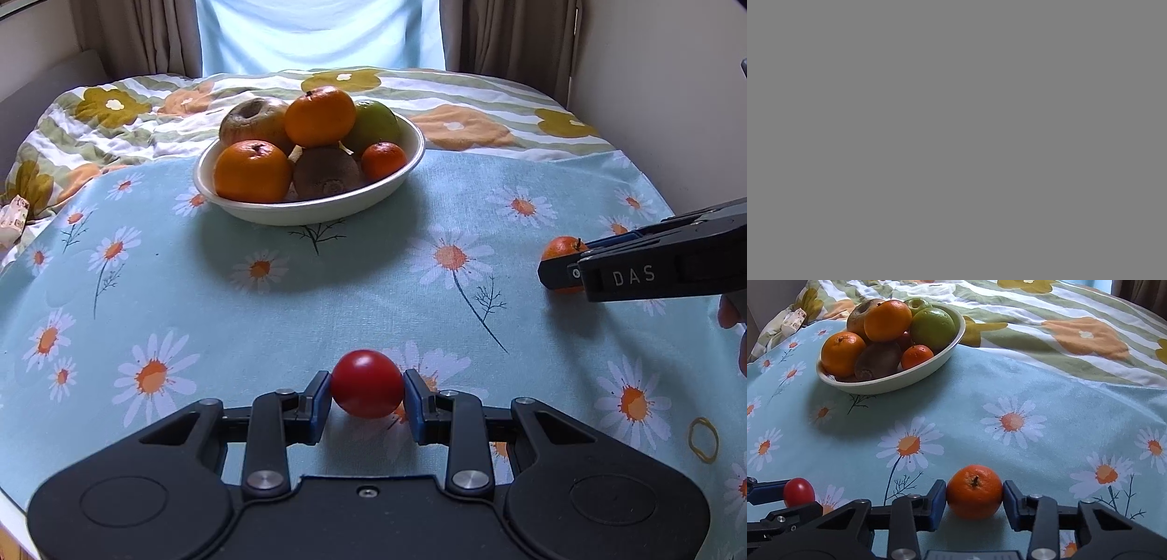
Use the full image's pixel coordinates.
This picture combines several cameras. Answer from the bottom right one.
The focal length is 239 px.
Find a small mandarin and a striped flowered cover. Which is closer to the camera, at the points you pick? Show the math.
Small mandarin: pixel (975, 492), depth ≈ 13.0 cm
Striped flowered cover: pixel (1034, 312), depth ≈ 73.2 cm
Depths: 13.0 < 73.2
Closer to the camera: small mandarin
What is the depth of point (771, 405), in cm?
26.2
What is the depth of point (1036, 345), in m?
0.584
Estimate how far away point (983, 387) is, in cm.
24.8
